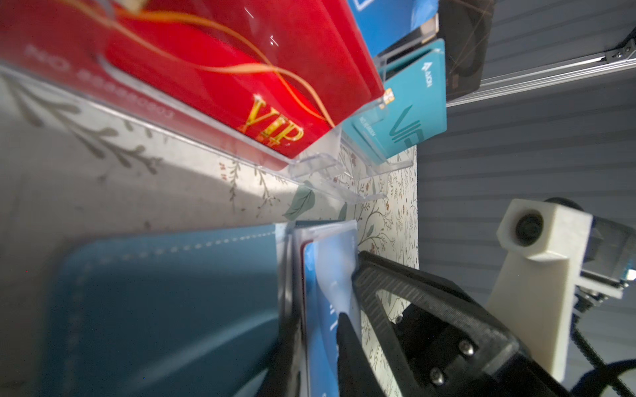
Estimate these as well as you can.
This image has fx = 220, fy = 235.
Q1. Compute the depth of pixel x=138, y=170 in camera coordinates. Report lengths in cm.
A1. Somewhere near 6.5 cm.

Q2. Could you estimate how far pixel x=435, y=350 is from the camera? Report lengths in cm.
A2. It's 12.5 cm away.

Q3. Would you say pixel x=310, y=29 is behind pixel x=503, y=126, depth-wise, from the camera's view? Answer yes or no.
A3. no

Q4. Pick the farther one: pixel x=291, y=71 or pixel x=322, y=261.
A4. Pixel x=322, y=261 lies farther out.

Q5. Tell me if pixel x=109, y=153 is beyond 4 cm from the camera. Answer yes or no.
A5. yes

